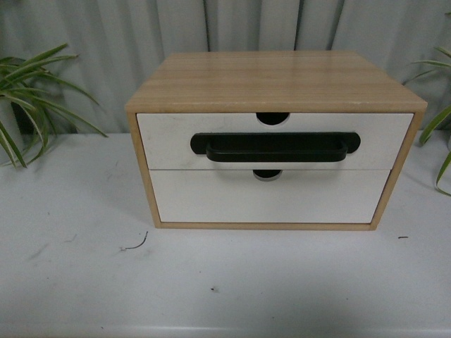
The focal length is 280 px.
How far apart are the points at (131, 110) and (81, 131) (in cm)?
44.2
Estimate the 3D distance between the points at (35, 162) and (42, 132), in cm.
7.3
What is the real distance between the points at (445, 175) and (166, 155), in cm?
48.8
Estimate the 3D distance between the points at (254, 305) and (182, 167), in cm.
20.1
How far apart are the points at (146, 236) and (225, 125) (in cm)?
22.5
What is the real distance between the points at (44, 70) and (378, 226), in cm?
71.9
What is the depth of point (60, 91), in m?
0.65
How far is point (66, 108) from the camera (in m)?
0.64
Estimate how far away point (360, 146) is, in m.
0.33
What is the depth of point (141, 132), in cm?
33.6
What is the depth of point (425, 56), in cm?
57.4
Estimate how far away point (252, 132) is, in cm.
32.8
